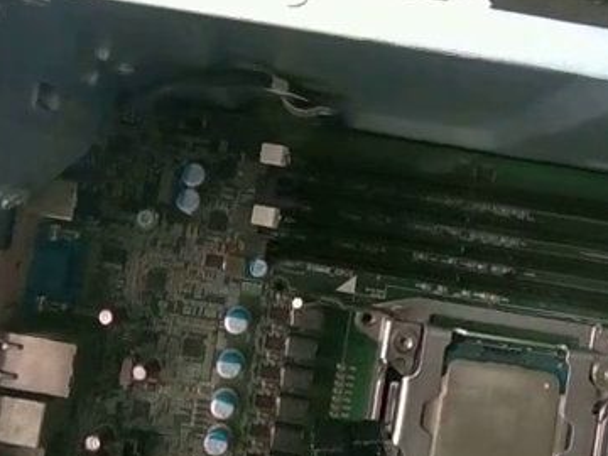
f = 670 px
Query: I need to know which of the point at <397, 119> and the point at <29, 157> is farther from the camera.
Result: the point at <397, 119>
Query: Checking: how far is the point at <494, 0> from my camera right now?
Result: around 0.085 m
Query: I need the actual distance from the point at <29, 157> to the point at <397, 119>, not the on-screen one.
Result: around 0.111 m
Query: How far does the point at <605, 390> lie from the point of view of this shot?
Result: around 0.228 m
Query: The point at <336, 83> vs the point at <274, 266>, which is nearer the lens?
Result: the point at <336, 83>
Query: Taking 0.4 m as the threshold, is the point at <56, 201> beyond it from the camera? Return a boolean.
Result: false
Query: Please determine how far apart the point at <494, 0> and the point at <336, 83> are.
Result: around 0.102 m
